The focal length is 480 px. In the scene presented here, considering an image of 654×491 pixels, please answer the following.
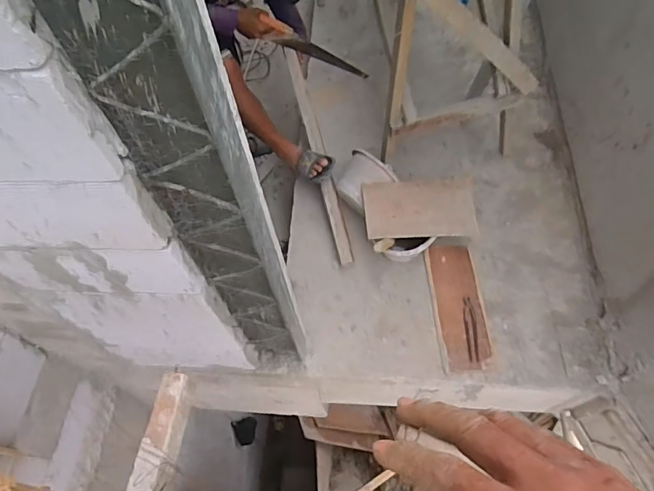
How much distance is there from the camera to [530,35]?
2021 millimetres

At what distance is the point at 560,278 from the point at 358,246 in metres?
0.698

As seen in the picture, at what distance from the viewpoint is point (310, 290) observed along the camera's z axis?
1662 millimetres

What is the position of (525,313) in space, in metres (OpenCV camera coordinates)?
(0.645, 0.221, 1.578)

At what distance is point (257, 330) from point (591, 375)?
39.78 inches

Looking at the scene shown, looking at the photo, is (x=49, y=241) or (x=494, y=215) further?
(x=494, y=215)

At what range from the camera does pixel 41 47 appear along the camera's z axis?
52.9cm

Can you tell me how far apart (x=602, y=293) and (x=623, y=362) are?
0.234m

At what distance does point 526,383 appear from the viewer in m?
1.488

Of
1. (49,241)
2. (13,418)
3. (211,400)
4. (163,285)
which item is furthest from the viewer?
(211,400)

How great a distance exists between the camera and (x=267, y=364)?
1.559m

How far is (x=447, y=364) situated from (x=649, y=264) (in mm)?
623

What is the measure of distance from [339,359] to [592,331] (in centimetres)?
79.0

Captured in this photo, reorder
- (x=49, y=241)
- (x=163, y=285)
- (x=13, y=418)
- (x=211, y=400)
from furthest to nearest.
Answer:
(x=211, y=400) → (x=13, y=418) → (x=163, y=285) → (x=49, y=241)

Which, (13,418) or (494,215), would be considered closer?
(13,418)

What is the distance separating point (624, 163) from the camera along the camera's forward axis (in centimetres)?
138.5

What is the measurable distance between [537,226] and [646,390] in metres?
0.630

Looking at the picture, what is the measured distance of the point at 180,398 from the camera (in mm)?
777

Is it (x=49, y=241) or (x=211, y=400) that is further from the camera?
(x=211, y=400)

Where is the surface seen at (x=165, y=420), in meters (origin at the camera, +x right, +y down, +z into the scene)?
(-0.250, 0.272, 0.750)

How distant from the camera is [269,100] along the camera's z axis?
8.154 feet

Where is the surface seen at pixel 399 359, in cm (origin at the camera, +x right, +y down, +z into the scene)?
(23.3, 36.9, 156.2)

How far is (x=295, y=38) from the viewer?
154.6 cm
